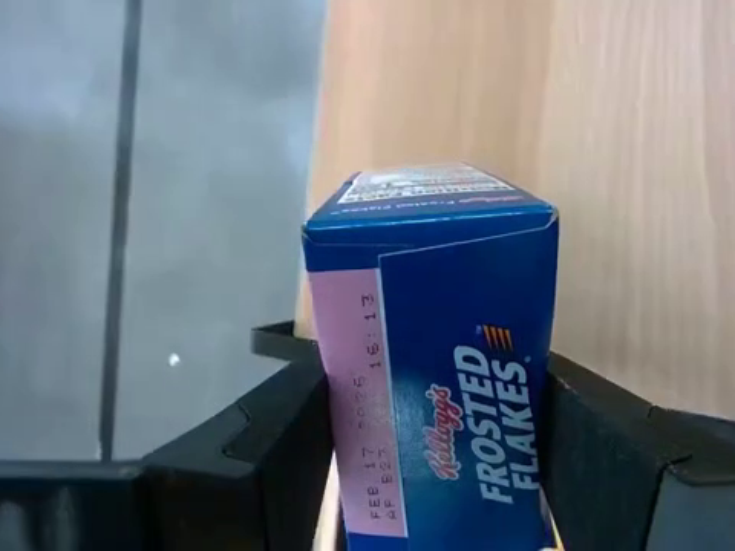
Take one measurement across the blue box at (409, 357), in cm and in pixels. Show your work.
Actual span ≈ 3.7 cm
Opposite edges: (322, 357), (545, 357)
Span in the image = 545 - 322 = 223 px
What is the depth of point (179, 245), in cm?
157.7
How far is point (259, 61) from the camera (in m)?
1.446
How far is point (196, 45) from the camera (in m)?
1.524
